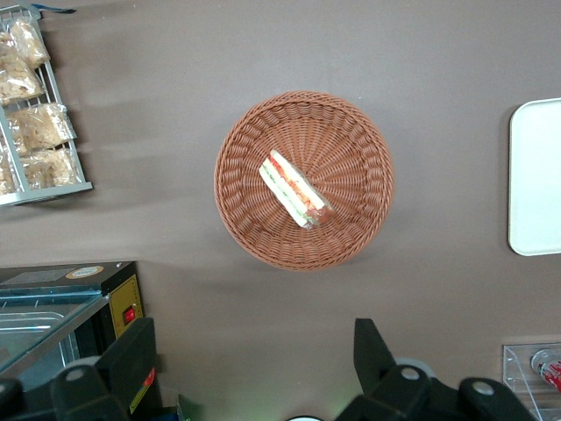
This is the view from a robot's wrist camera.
Question: depth from camera for the surface at (341, 22)
Use cm.
Answer: Roughly 55.1 cm

Question: Which is nearer to us in this shot, the sandwich seen at (294, 189) or the basket seen at (241, 219)?
Answer: The sandwich

Question: From the sandwich seen at (294, 189), how far is the basket seen at (241, 219)? Use cm.
Answer: Roughly 13.4 cm

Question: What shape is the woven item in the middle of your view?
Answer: It is round.

Question: Compute the depth of the tray seen at (536, 176) in camera coordinates. Use cm.
Answer: Roughly 57.9 cm

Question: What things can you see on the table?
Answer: Wicker basket, wrapped sandwich, rack of packaged food, white tray, black-and-yellow appliance, can in clear holder

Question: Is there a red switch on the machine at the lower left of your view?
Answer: Yes, there is

